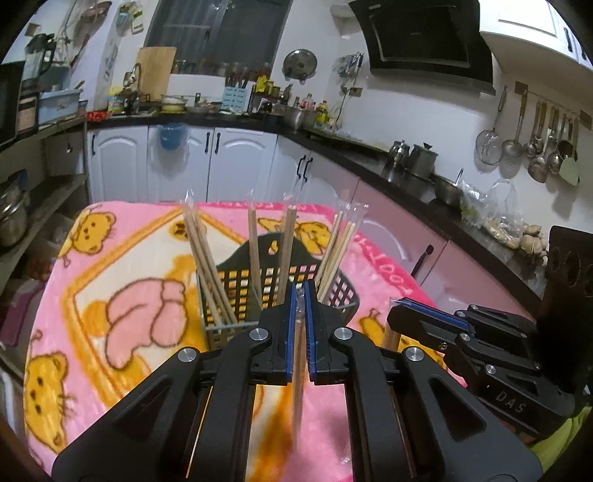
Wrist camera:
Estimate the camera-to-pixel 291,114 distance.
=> 1.38 m
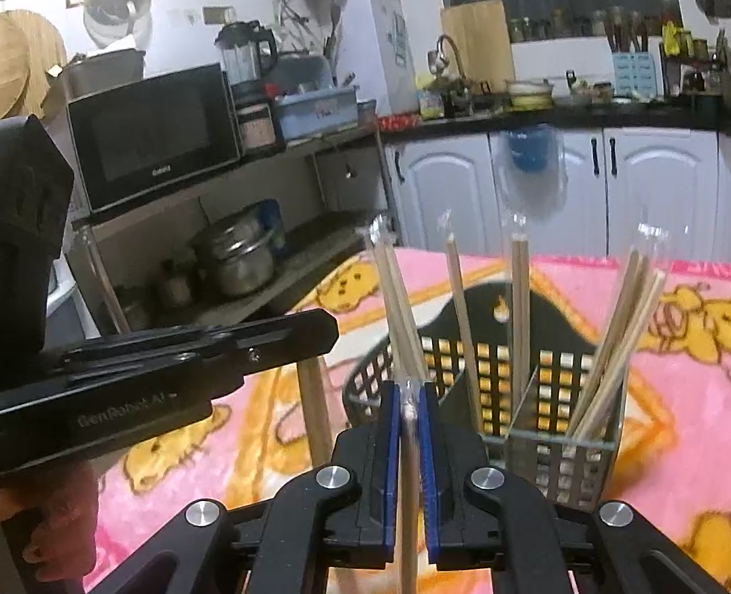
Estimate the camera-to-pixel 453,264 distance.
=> 0.26 m
